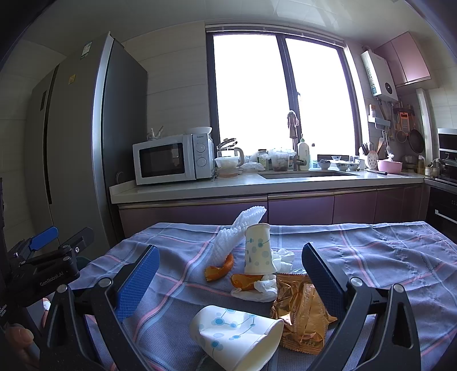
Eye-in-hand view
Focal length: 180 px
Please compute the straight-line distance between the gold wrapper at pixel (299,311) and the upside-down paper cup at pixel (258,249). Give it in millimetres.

approximately 112 mm

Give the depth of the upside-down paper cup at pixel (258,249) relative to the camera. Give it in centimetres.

approximately 25 cm

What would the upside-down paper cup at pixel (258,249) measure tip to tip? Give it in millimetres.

approximately 79 mm

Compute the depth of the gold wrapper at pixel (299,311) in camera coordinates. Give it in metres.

approximately 0.16 m

